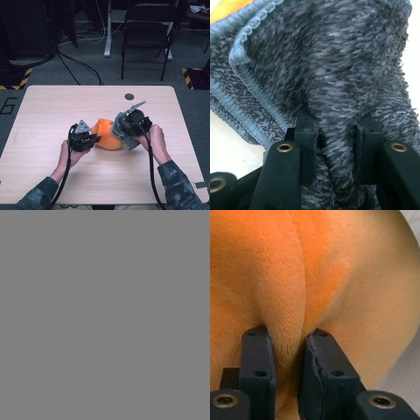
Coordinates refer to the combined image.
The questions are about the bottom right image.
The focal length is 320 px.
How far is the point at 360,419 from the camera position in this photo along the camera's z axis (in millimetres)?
70

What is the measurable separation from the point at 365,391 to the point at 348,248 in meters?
0.045

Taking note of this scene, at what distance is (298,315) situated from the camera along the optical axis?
95 millimetres

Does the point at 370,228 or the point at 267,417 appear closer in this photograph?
the point at 267,417

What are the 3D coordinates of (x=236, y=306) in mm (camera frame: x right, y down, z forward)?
(-24, -3, 96)

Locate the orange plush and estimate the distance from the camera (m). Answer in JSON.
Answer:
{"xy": [269, 272], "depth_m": 0.090}

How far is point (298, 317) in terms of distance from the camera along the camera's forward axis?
0.095m

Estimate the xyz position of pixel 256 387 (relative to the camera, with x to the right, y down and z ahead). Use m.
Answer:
(-0.014, 0.018, 0.075)

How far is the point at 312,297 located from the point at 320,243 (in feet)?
0.052

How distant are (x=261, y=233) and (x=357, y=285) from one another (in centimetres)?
3.5

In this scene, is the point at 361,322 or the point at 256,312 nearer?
the point at 256,312

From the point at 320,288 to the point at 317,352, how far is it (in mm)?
21

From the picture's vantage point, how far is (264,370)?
0.078 meters

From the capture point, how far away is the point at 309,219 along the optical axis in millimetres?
95

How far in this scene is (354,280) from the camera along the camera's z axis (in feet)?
0.340

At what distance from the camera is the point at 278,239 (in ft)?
0.294

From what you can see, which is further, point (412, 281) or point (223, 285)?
point (412, 281)

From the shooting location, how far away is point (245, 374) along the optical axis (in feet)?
0.247
